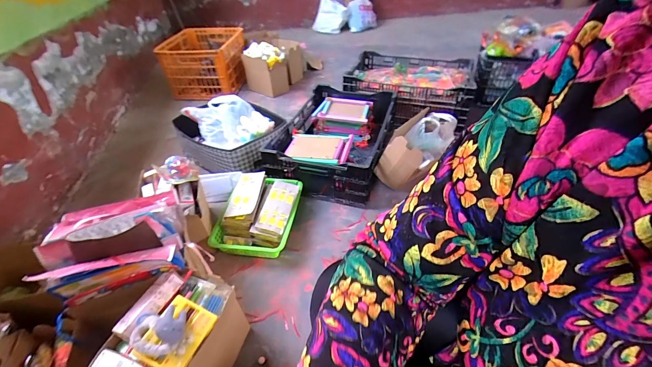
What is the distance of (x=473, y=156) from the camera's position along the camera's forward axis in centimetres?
21.3

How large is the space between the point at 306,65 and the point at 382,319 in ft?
7.63

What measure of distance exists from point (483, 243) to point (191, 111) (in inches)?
53.20

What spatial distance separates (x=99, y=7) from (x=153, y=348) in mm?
2099

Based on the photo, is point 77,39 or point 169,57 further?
point 169,57

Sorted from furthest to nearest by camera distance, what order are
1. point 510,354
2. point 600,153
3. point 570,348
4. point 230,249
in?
point 230,249 > point 510,354 > point 570,348 > point 600,153

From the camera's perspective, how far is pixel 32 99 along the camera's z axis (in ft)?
3.68

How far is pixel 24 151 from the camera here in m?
1.05

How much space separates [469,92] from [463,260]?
129.2 cm

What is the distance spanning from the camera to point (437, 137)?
1062 mm

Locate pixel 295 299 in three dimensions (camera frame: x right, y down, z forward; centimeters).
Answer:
(-8.6, 32.9, 84.6)

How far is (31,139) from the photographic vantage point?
109.0 centimetres

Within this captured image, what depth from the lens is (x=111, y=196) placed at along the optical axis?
4.582 ft

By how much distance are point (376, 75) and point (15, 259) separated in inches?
62.17

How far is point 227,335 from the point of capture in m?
0.68

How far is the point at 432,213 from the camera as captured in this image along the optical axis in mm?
242

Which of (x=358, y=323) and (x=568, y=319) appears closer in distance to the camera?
(x=568, y=319)

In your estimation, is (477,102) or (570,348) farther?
(477,102)

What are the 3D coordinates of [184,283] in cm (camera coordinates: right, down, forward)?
(-29.4, 20.8, 62.0)

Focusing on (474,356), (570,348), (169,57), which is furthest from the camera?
(169,57)

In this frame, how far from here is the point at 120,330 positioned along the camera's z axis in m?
0.55

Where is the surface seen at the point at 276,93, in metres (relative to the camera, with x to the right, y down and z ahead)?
(-0.342, -0.623, 2.086)

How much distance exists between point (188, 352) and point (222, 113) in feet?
3.25
